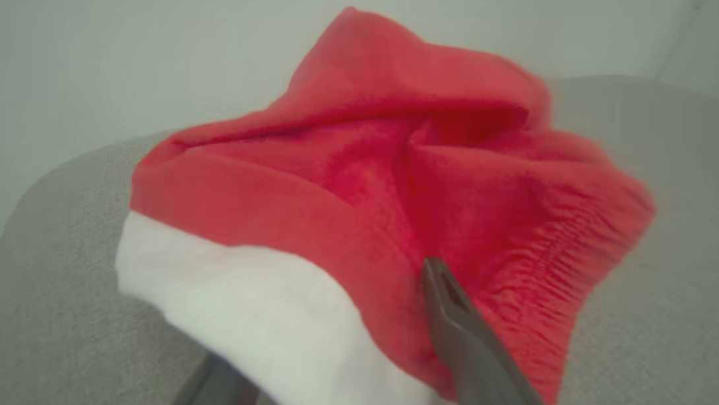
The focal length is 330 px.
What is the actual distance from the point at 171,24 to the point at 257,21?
0.10 m

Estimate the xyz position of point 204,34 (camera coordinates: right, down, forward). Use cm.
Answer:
(-18.5, -19.9, 40.1)

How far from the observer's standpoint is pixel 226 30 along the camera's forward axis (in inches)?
16.19

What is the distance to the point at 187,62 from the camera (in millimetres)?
407

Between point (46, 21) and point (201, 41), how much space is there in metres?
0.15

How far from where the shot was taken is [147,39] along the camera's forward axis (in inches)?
14.64

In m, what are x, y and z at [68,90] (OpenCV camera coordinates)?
(-0.319, -0.123, 0.355)

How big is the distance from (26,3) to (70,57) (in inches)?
2.15

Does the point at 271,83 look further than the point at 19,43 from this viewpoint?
Yes

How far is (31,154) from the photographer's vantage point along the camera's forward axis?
1.194ft

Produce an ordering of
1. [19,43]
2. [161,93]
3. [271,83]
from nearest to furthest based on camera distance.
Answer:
[19,43], [161,93], [271,83]

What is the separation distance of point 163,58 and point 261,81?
12.2 cm

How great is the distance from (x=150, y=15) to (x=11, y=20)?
12.2cm

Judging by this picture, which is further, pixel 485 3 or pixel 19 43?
pixel 485 3

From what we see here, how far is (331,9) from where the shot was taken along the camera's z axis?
46.0 cm

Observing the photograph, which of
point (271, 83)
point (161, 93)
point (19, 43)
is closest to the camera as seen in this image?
point (19, 43)

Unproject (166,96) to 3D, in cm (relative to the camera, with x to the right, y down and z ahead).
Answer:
(-24.2, -13.1, 41.5)

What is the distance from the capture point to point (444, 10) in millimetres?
521

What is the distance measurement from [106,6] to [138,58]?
5.4 cm

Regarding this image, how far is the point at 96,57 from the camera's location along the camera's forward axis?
35.4 cm

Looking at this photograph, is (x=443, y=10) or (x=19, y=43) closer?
(x=19, y=43)

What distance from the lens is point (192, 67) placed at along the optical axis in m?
0.41

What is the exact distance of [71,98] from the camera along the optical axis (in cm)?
36.0
